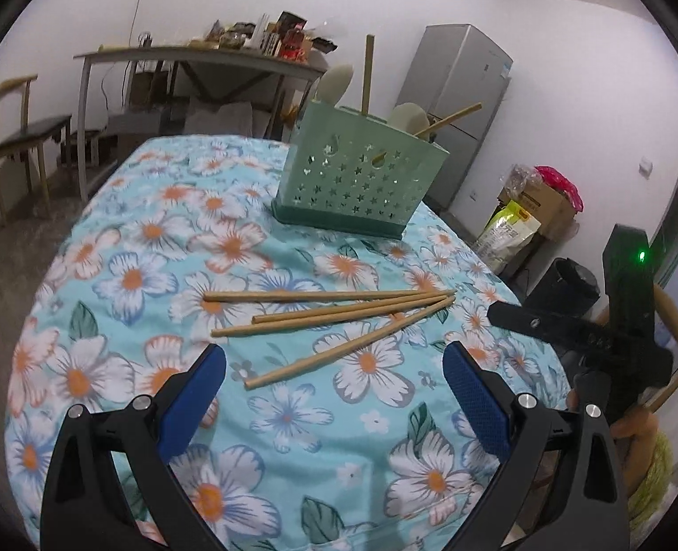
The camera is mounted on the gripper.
Would the spot at (192,145) be farther from the viewpoint than the spot at (285,334)?
yes
Would the grey refrigerator located at (462,100) be farther from the viewpoint than the cluttered side table located at (201,57)?
yes
Would the green utensil holder located at (356,189) be farther from the viewpoint than the spot at (208,287)?
yes
Would the spot at (156,107) be farther from the viewpoint than the spot at (327,430)?
yes
Would the spot at (356,479) be farther from the viewpoint than the spot at (142,139)?
no
Find the real distance, not the image one, between the green utensil holder located at (356,189) and the spot at (142,139). (in inches)
49.1 inches
